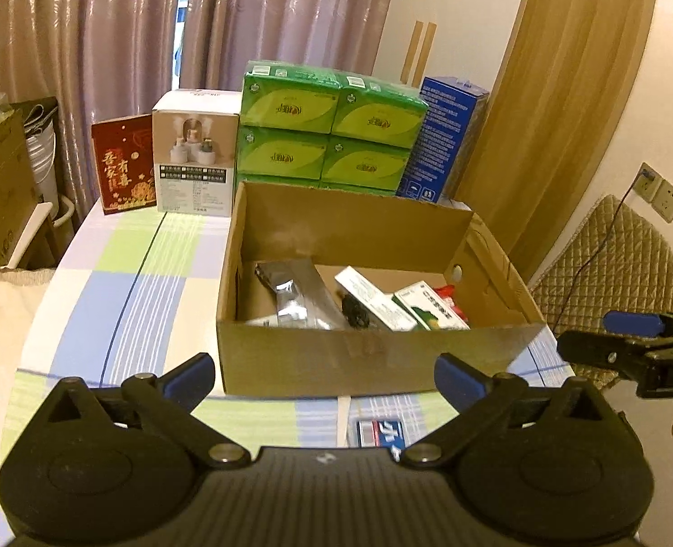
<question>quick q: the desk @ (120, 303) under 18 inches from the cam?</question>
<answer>Yes.</answer>
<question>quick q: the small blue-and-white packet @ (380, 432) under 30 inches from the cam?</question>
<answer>Yes.</answer>
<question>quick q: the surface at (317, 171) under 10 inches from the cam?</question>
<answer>No.</answer>
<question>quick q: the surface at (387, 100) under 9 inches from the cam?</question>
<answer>No.</answer>
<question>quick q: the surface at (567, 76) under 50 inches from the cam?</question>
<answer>Yes.</answer>
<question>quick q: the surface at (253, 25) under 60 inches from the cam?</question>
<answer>Yes.</answer>
